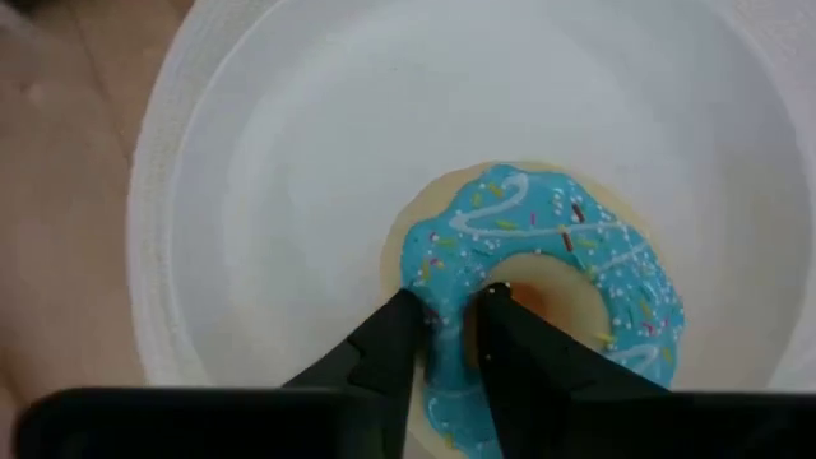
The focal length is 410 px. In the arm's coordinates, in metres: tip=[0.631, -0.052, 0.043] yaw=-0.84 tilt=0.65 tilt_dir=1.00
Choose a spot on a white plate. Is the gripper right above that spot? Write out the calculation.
White plate: pixel (370, 94)
Going straight down, the gripper lands at: (449, 306)
Gap right in the image: about -0.032 m
Gap up in the image: about 0.085 m
Image right, in the arm's axes = (cos(yaw), sin(yaw)) = (cos(-0.84), sin(-0.84)) = (0.667, -0.745)
Image up, in the arm's axes = (-sin(yaw), cos(yaw)) = (0.745, 0.667)
Move = gap right * image right + gap up * image up = -0.032 * (0.667, -0.745) + 0.085 * (0.745, 0.667) = (0.042, 0.081) m
Target = tip + move = (0.631, -0.052) + (0.042, 0.081) = (0.673, 0.029) m
Length of the move = sqrt(0.042^2 + 0.081^2) = 0.091 m
Lined up (within 0.02 m)? 0.091 >= 0.02, so no
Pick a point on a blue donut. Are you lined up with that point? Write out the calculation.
Blue donut: pixel (519, 212)
Going straight down, the gripper lands at: (449, 306)
Gap right in the image: about 0.019 m
Gap up in the image: about 0.022 m
Image right, in the arm's axes = (cos(yaw), sin(yaw)) = (cos(-0.84), sin(-0.84)) = (0.667, -0.745)
Image up, in the arm's axes = (-sin(yaw), cos(yaw)) = (0.745, 0.667)
Move = gap right * image right + gap up * image up = 0.019 * (0.667, -0.745) + 0.022 * (0.745, 0.667) = (0.029, 0.001) m
Target = tip + move = (0.631, -0.052) + (0.029, 0.001) = (0.660, -0.051) m
Length of the move = sqrt(0.029^2 + 0.001^2) = 0.029 m
Lined up (within 0.02 m)? 0.029 >= 0.02, so no
